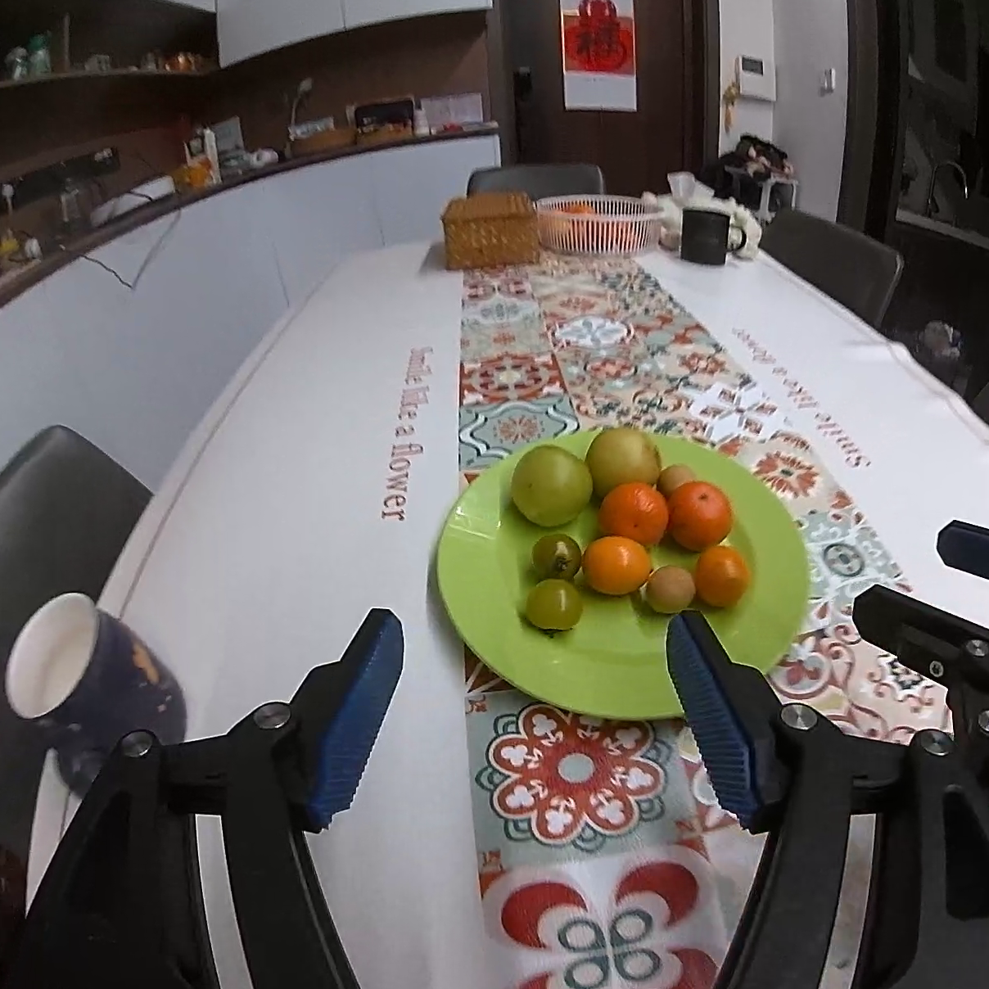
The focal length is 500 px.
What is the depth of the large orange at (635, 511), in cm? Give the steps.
Real span: about 3.9 cm
Endpoints: (601, 502), (668, 520)
Span in the image = sqrt((668 - 601)^2 + (520 - 502)^2) = 69 px
Distance from the camera = focal length * real span / span in the image = 500 * 3.9 / 69 = 28.3 cm
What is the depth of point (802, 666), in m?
0.231
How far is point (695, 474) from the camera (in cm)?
31.8
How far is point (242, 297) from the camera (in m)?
1.316
